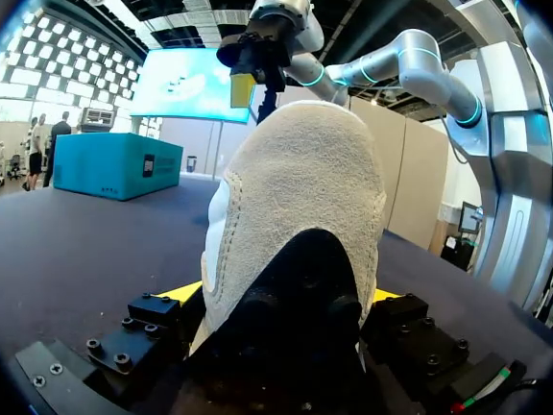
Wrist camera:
The spot at pixel (304, 278) is at a depth of 6.2cm.
Going straight from the spot at pixel (212, 306) to the spot at pixel (350, 265) covers 5.6cm.
The camera is separated from the spot at pixel (228, 102) by 138.0cm.
Between the spot at pixel (320, 172) and the spot at pixel (169, 63), the one closer to the camera is the spot at pixel (320, 172).
The range from the camera to the spot at pixel (212, 306) is 7.3cm.
The camera is separated from the spot at pixel (350, 265) by 6.6cm.
In camera coordinates, the spot at pixel (331, 313) has a depth of 5.9cm.
